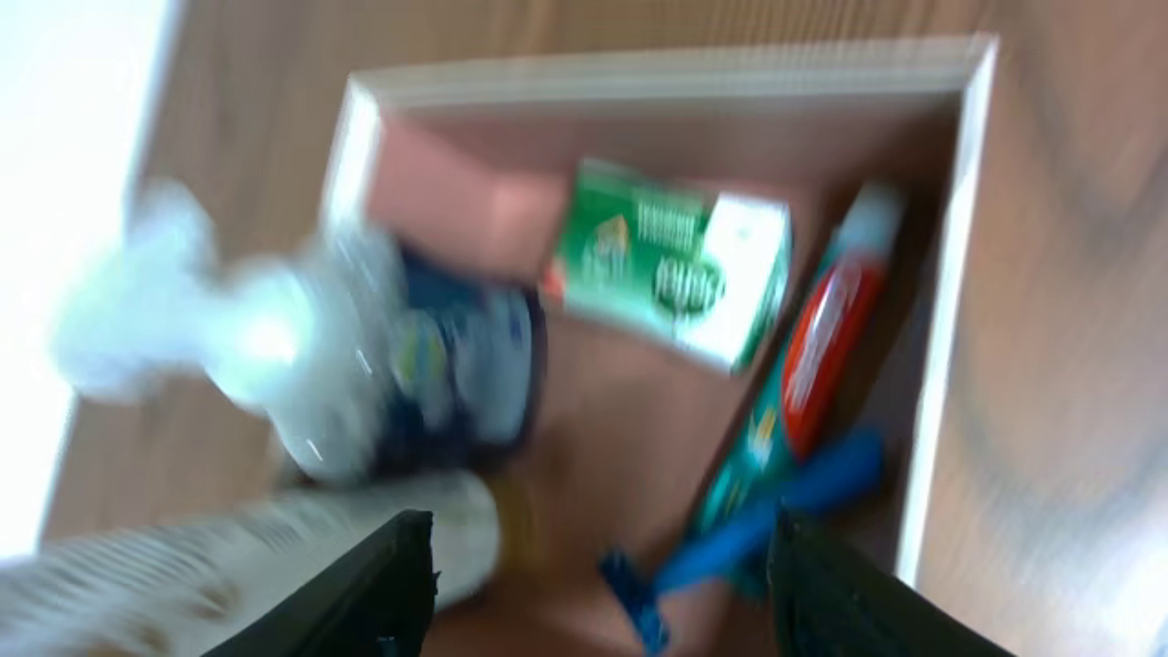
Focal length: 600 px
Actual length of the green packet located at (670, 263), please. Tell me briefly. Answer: The estimate for the length of the green packet located at (670, 263) is 8.8 centimeters.
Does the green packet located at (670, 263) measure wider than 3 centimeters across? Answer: yes
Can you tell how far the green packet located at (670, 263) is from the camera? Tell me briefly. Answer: The camera is separated from the green packet located at (670, 263) by 21.7 centimeters.
